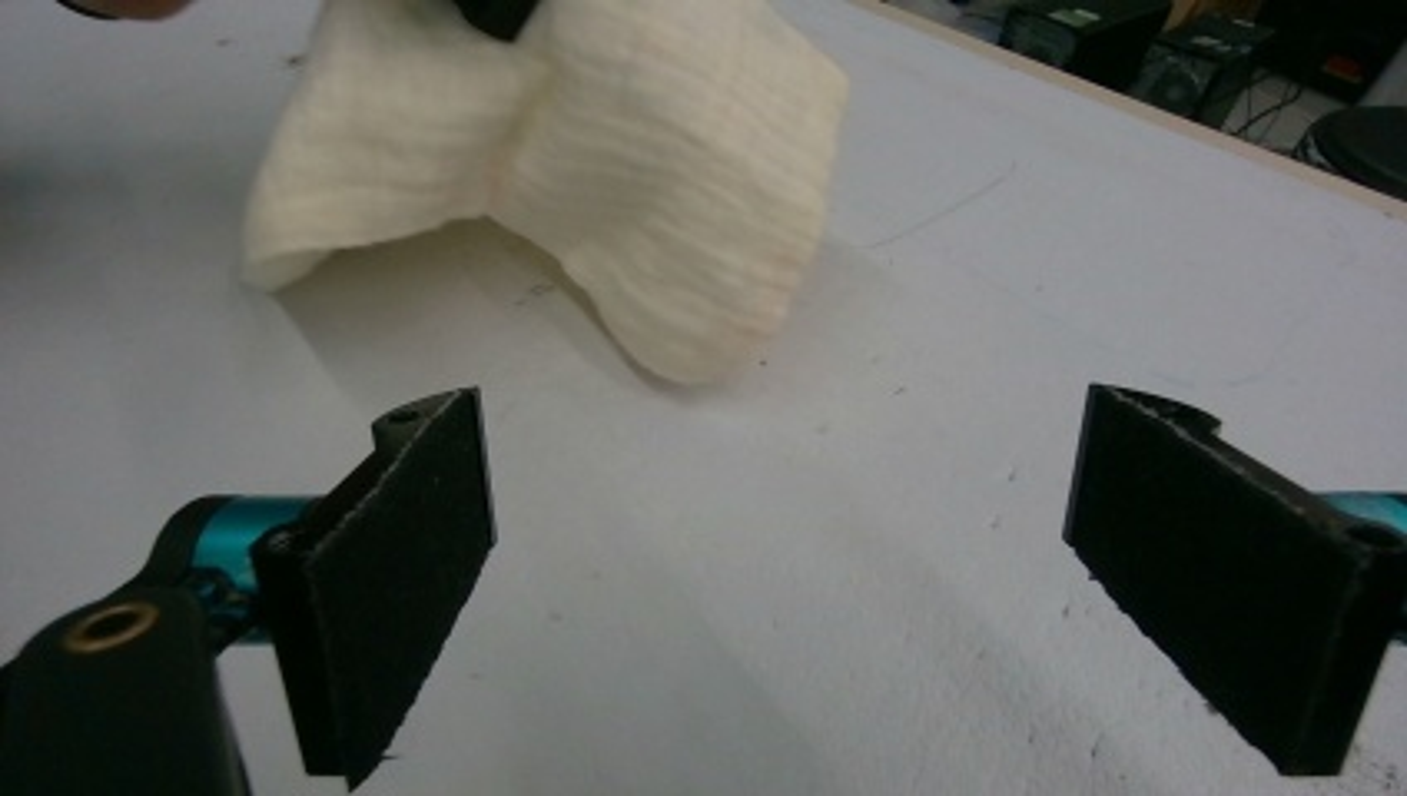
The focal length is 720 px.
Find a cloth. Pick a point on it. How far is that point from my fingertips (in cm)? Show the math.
Where the fingertips would meet: at (759, 439), depth ≈ 11.2 cm
Cloth: at (665, 147), depth ≈ 19.7 cm
Ahead = object depth − fingertip depth = 19.7 − 11.2 = 8.5 cm
Right of the fingertips ≈ -1.9 cm
Down from the fingertips ≈ -7.5 cm
Distance = √(ahead² + right² + down²) = √(8.5² + (-1.9)² + (-7.5)²) = 11.5 cm
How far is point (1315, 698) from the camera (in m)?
0.066
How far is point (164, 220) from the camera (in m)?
0.270
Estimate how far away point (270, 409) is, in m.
0.208
